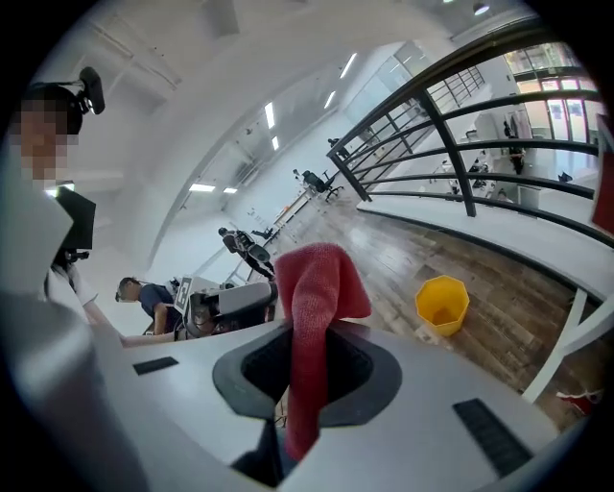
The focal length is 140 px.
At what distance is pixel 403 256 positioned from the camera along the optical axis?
1079 mm

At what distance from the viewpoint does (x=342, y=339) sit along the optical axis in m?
0.073

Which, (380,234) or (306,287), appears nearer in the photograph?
(306,287)

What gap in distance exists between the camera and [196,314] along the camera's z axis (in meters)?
0.166

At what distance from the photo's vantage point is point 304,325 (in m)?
0.081

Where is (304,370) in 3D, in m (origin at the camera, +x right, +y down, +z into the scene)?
(-0.003, 0.073, 0.071)

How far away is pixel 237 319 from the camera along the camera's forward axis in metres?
0.187

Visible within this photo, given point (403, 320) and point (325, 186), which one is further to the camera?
point (325, 186)

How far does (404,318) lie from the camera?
755mm

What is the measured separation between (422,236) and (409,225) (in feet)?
0.768

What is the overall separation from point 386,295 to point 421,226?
0.701m

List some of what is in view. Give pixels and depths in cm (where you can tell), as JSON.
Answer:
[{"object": "cloth", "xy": [317, 289], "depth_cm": 9.2}, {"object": "bin", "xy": [442, 303]}]

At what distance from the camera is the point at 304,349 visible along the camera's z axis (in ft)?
0.242

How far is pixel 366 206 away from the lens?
203.2 centimetres

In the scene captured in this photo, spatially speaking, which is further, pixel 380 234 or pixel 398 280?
pixel 380 234

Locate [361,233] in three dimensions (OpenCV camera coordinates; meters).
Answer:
(0.661, -0.167, 1.792)

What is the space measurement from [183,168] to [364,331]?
2.468 metres

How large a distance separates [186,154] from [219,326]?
235.6 centimetres
